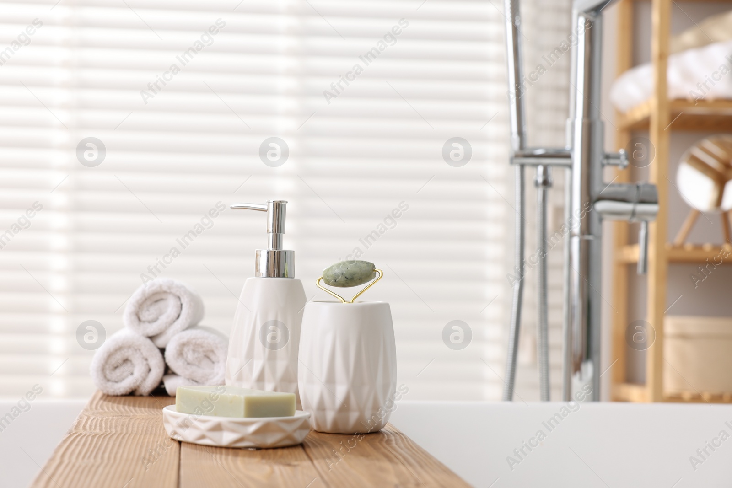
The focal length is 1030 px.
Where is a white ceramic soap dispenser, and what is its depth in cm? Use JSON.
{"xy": [267, 315], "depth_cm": 97.4}
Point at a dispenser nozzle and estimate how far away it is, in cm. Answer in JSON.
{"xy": [274, 241], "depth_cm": 101.0}
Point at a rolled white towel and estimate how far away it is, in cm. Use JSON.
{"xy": [163, 310], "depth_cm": 113.1}
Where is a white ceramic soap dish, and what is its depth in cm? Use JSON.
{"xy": [236, 429], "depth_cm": 84.6}
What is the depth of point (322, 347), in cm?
90.3
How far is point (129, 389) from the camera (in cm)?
110.6
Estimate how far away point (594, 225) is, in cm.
128.0
